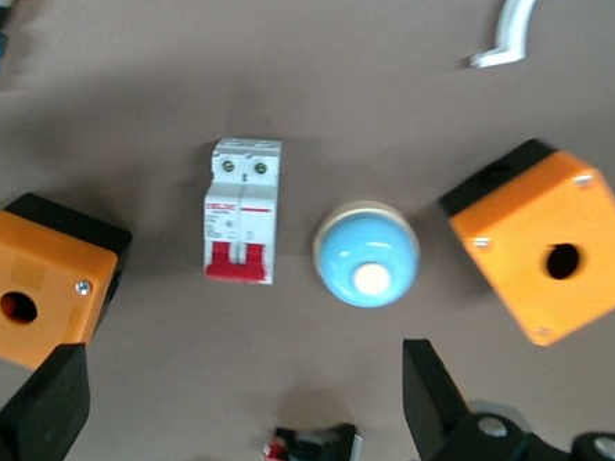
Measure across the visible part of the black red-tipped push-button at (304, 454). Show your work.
True size ≈ 6.5 cm
Edges: (263, 454), (358, 454)
Size in the image = 358 − 263 = 95 px
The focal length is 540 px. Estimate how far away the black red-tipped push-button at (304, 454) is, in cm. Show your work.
Distance = focal length × true size ÷ size in the image = 540 × 6.5 ÷ 95 = 36.9 cm
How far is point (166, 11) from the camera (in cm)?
31.0
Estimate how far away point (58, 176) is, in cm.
34.2
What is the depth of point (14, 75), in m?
0.325
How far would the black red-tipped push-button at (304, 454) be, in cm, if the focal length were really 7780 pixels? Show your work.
Distance = focal length × true size ÷ size in the image = 7780 × 6.5 ÷ 95 = 532.3 cm
